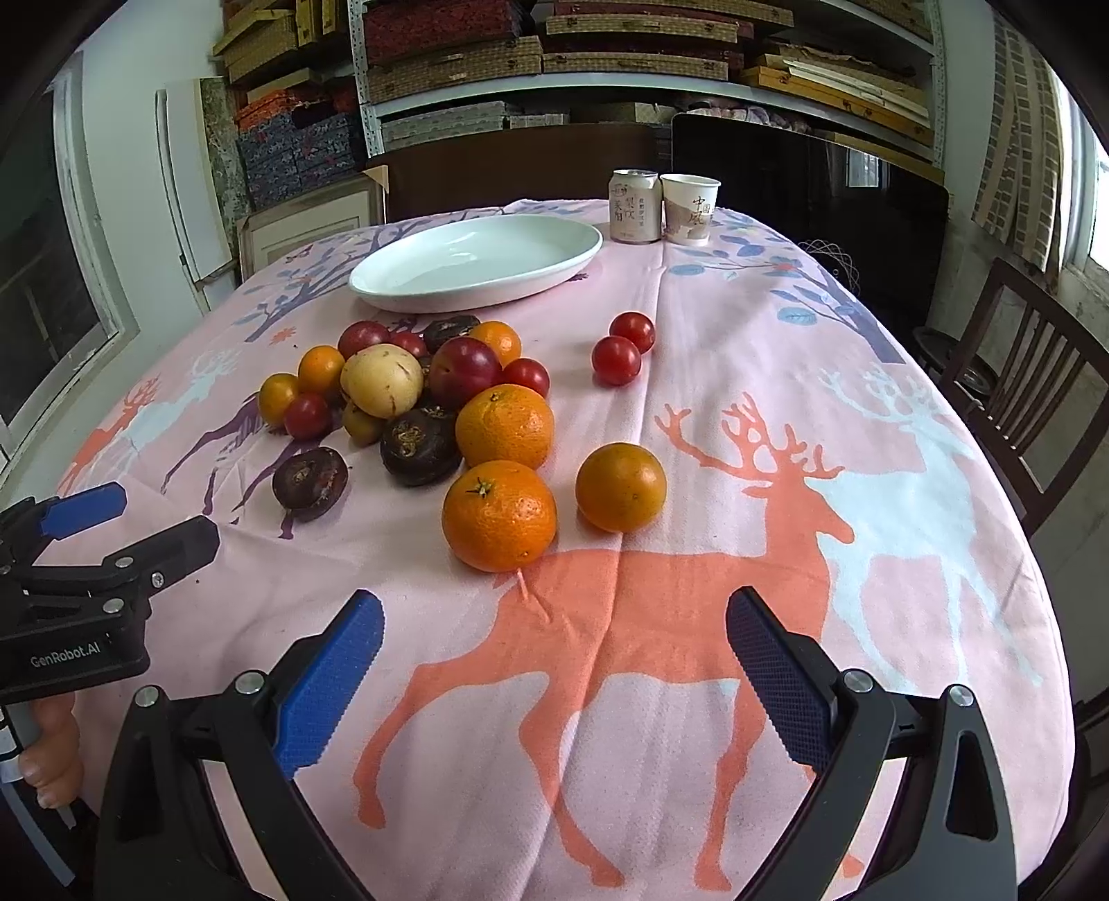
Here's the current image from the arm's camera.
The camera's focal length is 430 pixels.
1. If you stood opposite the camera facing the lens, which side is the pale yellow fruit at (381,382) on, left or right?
right
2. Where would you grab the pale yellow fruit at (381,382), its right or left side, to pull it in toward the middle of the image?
right
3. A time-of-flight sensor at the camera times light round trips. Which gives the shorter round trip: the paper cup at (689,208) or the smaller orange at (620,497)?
the smaller orange
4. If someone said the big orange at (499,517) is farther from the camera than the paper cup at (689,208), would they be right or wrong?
wrong
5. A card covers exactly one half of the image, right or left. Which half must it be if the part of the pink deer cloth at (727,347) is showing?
left
